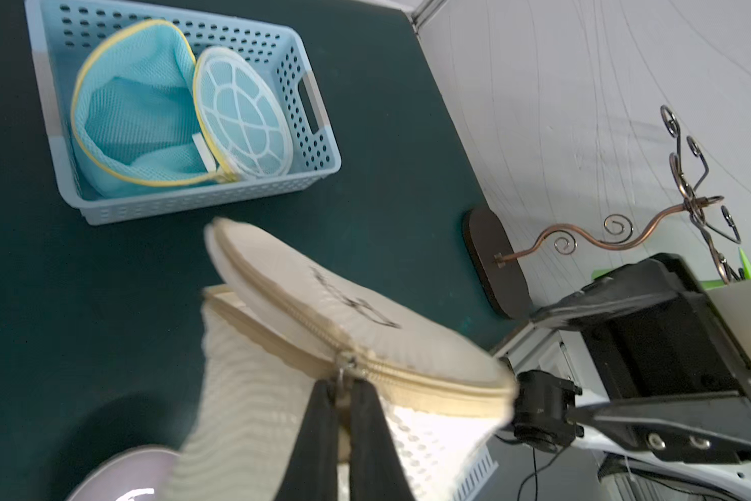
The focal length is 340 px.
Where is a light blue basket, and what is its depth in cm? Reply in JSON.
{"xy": [69, 19], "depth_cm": 35.1}
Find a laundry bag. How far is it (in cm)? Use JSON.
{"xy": [150, 76], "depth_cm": 38.6}
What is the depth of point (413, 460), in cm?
10.7
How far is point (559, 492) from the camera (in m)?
0.598
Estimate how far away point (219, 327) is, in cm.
13.9
